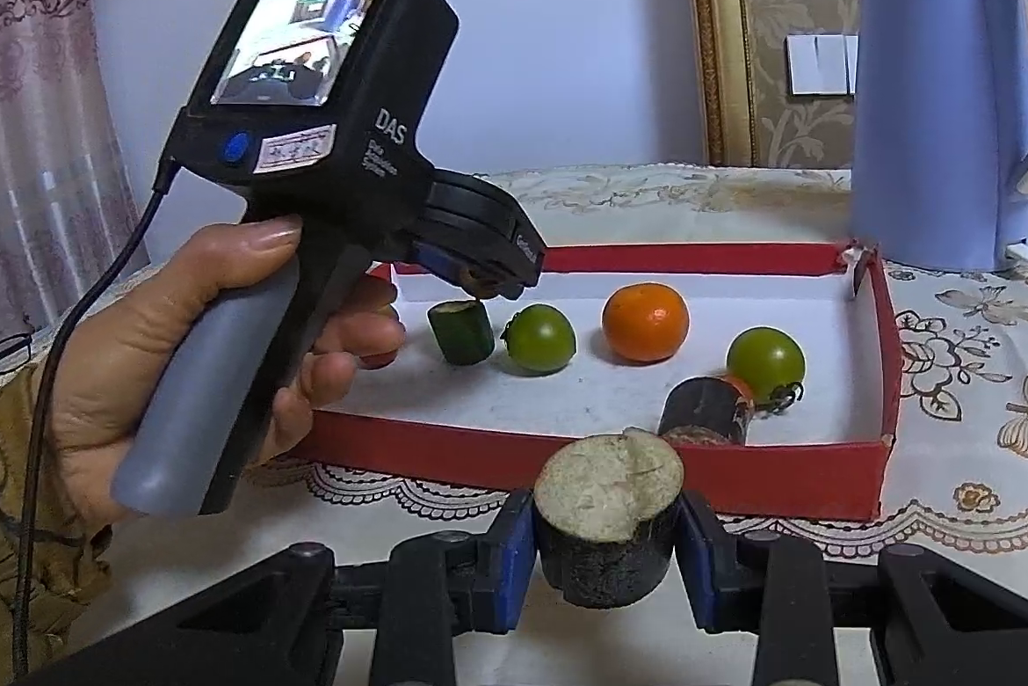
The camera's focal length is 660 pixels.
If the blue kettle were pushed directly away from the green tomato located at 541,343, would it move to the right or left in the image?
A) right
B) left
A
Would making a life-size cutout of the blue kettle as large as the green tomato located at 541,343 really is require scaling it down?
A) no
B) yes
B
Dragging the blue kettle to the right in the image: away from the centre or toward the centre?
A) away from the centre
B) toward the centre
A
At the same distance, could all of the blue kettle be captured in a frame sized to just contain the green tomato located at 541,343?
A) no
B) yes
A
